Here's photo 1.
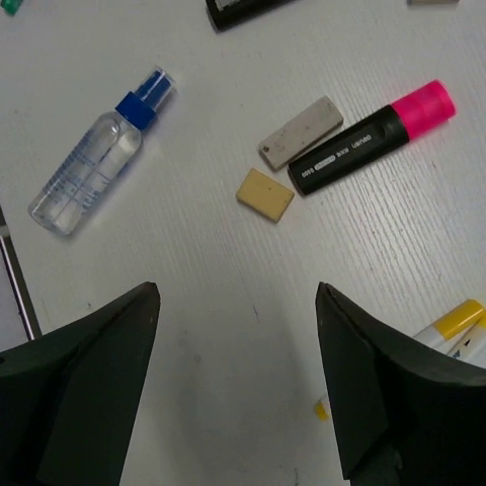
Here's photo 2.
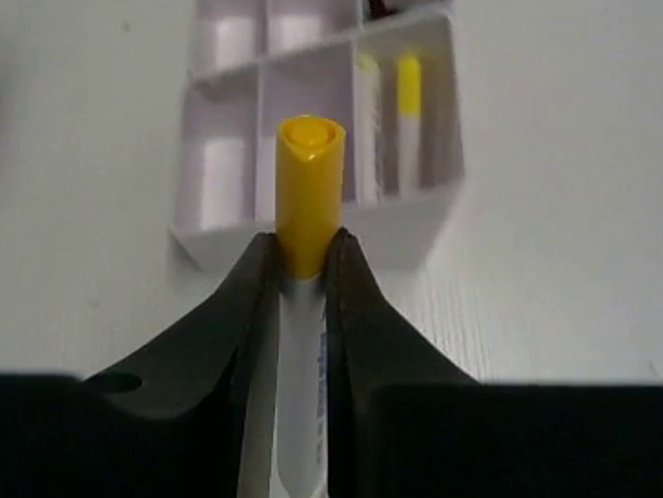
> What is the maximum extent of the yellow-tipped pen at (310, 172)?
~34 millimetres.
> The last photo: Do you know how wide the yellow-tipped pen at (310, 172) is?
~13 millimetres.
